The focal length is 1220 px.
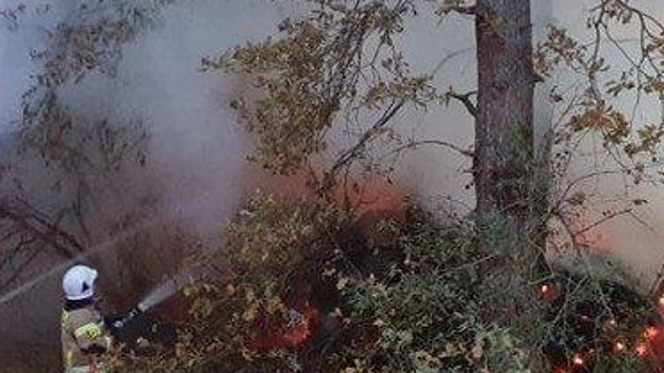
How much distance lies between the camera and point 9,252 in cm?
1385

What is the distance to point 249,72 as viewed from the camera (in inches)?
386

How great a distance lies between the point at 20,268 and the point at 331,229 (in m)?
5.18

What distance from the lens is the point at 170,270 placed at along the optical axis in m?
13.0

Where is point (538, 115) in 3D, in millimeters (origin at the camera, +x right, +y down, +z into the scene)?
(1948, -674, 11449)

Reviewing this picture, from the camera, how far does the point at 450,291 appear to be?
849cm

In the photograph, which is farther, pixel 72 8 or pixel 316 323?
pixel 72 8

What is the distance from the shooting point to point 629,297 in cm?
1024

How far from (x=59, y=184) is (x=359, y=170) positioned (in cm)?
392

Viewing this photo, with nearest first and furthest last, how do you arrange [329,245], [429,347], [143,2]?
[429,347] → [329,245] → [143,2]

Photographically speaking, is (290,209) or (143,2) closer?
(290,209)

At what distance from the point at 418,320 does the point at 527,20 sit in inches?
103

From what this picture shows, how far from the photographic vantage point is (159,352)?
32.1ft

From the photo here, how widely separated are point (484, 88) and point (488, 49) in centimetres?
30

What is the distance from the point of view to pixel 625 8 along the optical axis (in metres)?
10.2

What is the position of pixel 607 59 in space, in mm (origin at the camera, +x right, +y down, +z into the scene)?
(2871, -1320, 12601)

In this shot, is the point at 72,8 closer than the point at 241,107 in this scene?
No

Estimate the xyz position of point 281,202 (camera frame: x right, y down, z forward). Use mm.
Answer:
(-381, 124, 9280)

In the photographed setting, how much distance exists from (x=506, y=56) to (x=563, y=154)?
0.88 metres

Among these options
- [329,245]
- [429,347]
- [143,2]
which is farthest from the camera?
[143,2]

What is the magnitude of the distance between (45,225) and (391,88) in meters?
5.64

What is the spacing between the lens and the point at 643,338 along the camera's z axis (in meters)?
9.83

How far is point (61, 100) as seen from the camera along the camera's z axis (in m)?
13.4
